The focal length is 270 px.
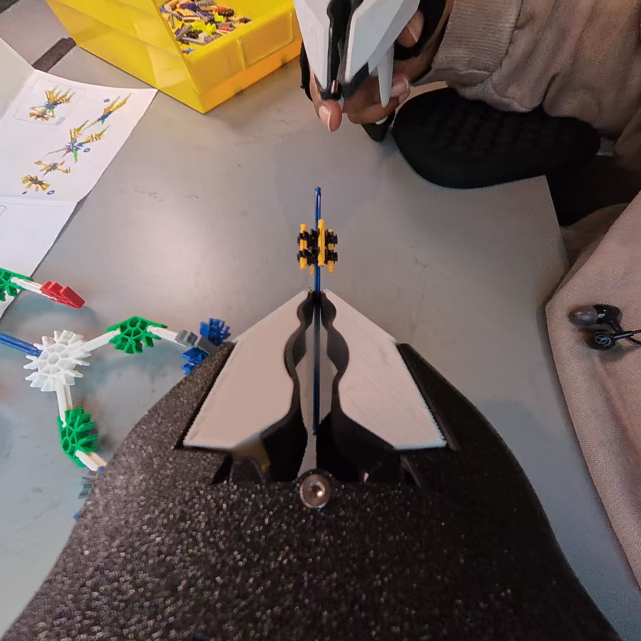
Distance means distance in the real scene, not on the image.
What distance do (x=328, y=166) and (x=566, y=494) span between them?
0.293 meters

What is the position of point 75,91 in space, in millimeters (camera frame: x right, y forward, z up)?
(-290, 318, 271)

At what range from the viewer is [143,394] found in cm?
17.2

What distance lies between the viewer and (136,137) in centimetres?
28.4

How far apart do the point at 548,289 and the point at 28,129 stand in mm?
527

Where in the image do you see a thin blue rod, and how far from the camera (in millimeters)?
[317,208], 162 millimeters

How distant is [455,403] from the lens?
0.075m

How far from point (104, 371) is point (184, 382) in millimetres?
143

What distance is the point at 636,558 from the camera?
0.414 ft

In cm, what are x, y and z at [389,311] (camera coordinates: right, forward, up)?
(4.9, 19.2, 0.6)

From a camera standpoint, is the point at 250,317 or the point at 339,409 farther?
the point at 250,317

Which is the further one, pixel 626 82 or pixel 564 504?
pixel 626 82

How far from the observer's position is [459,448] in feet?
0.210

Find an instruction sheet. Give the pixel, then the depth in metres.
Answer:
[52, 145], 0.280 metres

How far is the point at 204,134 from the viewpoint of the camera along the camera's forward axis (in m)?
0.283

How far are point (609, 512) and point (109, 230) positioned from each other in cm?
38.3

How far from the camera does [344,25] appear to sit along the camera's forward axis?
0.512ft

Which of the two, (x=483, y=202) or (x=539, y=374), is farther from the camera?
(x=483, y=202)

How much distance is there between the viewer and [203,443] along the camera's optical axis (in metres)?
0.064

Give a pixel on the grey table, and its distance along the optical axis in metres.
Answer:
[434,277], 0.203 metres
